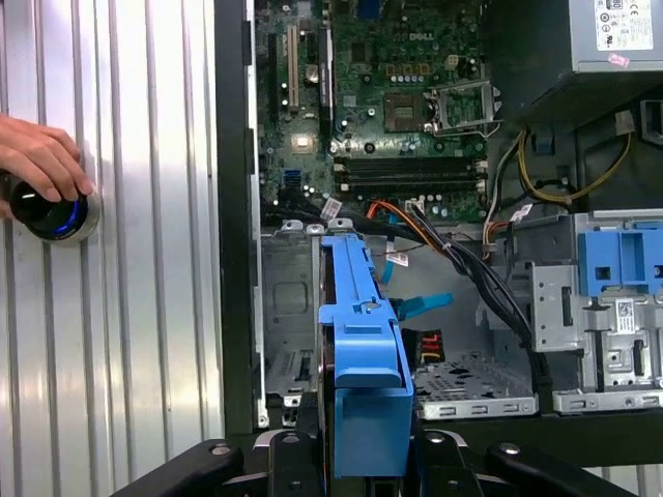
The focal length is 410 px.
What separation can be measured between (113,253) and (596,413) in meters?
0.463

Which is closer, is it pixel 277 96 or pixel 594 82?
pixel 594 82

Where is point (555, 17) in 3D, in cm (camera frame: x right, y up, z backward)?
(17.7, 18.5, -31.8)

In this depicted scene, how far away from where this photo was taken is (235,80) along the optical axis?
0.905 ft

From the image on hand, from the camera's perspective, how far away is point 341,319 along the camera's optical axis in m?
0.119

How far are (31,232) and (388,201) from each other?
367 mm

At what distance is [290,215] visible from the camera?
382 mm

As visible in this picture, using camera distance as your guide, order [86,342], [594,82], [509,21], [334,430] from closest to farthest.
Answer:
1. [334,430]
2. [594,82]
3. [509,21]
4. [86,342]

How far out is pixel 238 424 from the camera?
26.9 centimetres

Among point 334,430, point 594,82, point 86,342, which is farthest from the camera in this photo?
point 86,342

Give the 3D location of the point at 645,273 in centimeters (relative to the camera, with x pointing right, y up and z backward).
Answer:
(22.1, -1.4, -28.3)

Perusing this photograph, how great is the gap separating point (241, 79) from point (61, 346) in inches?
13.96

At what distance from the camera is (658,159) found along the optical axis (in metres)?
0.336

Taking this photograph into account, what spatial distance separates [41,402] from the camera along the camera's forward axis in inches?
17.08

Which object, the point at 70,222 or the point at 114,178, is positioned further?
the point at 114,178

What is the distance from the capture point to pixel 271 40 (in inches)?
17.02

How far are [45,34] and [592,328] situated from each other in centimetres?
60.3

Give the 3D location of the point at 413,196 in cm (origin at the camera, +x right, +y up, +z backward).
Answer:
(8.8, 5.9, -42.8)

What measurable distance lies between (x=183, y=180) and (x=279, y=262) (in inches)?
5.44

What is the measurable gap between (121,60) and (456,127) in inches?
14.69

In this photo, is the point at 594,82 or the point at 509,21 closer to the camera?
the point at 594,82

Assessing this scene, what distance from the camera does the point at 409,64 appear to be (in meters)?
0.439

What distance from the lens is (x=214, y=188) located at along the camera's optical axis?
1.474 feet
